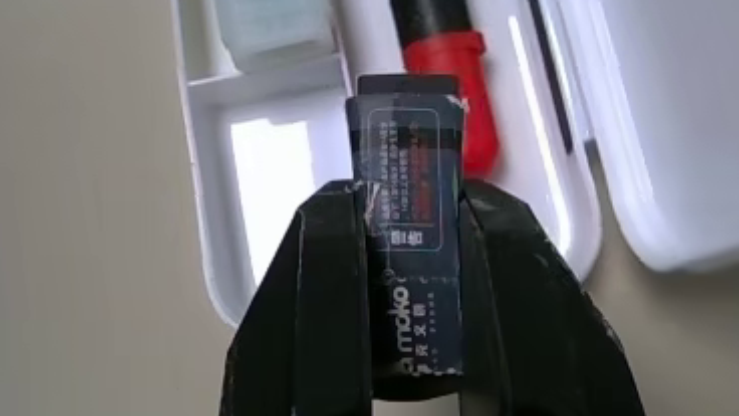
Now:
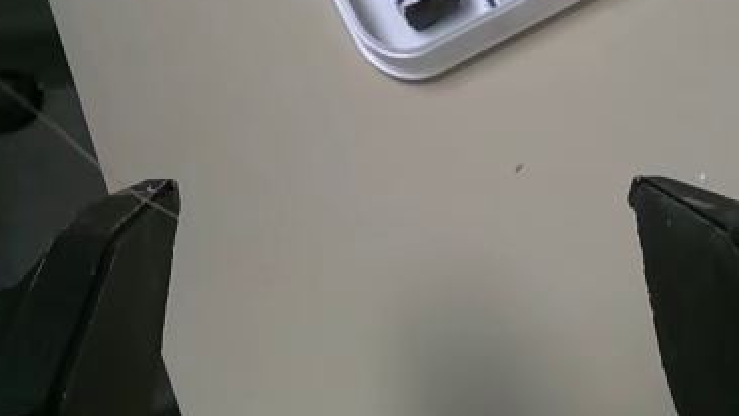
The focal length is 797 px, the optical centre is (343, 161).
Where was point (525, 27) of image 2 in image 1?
hidden
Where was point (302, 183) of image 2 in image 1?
out of view
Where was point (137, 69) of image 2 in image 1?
out of view
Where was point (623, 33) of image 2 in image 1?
hidden
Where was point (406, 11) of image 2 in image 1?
hidden
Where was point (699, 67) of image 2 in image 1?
out of view
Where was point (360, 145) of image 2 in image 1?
out of view
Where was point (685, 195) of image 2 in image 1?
on the gripper
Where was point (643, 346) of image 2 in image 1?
out of view
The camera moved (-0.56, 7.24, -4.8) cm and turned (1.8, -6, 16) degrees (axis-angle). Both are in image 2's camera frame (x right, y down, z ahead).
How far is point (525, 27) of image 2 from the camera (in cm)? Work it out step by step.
Same point in image 1: hidden, so can't triangulate
Depth ≈ 22.1 cm
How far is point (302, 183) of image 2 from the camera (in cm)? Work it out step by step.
Same point in image 1: out of view, so can't triangulate
Depth ≈ 22.5 cm
